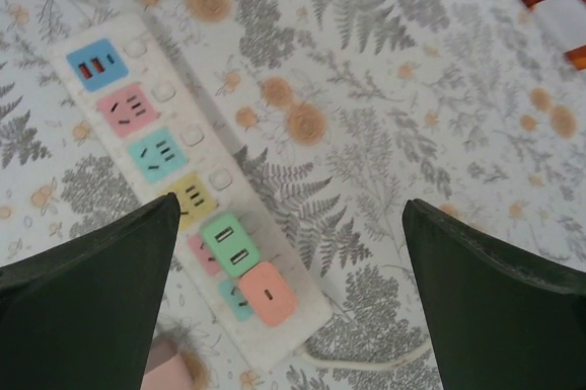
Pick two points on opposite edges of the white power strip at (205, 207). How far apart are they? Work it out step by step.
Physical size: about 29.6 cm
Edge pixels: (88, 30), (297, 346)
Apparent size = sqrt((297 - 88)^2 + (346 - 30)^2) = 379 px
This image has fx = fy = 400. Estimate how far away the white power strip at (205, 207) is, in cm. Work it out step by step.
Depth = focal length * physical size / apparent size = 400 * 29.6 / 379 = 31.2 cm
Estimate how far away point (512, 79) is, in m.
0.47
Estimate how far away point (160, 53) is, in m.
0.32
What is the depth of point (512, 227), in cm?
43.0
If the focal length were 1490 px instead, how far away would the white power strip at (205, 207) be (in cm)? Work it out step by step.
Depth = focal length * physical size / apparent size = 1490 * 29.6 / 379 = 116.4 cm
